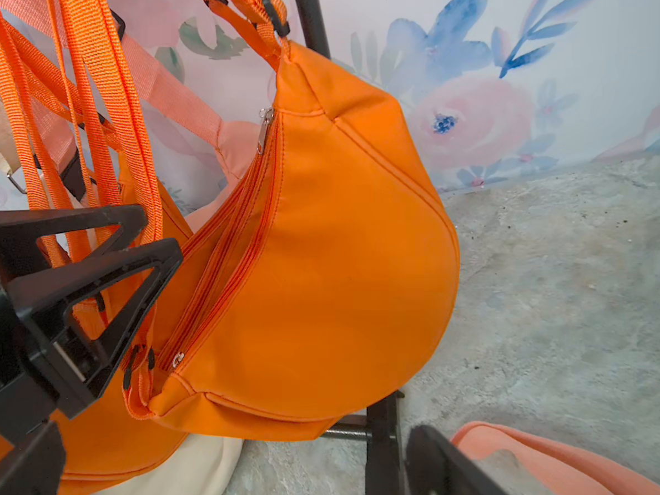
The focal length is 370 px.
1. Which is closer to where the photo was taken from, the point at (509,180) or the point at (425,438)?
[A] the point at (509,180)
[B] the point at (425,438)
[B] the point at (425,438)
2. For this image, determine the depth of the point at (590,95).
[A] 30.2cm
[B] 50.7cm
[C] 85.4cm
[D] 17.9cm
[B] 50.7cm
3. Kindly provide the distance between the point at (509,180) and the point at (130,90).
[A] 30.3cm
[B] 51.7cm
[B] 51.7cm
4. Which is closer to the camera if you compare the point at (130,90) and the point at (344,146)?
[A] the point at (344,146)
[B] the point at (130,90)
[B] the point at (130,90)
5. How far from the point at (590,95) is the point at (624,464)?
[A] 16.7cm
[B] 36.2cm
[B] 36.2cm
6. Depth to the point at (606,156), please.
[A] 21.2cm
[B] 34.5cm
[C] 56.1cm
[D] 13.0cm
[C] 56.1cm
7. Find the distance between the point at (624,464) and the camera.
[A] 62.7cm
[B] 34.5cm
[B] 34.5cm
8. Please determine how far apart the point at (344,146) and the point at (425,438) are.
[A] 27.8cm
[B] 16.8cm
[B] 16.8cm
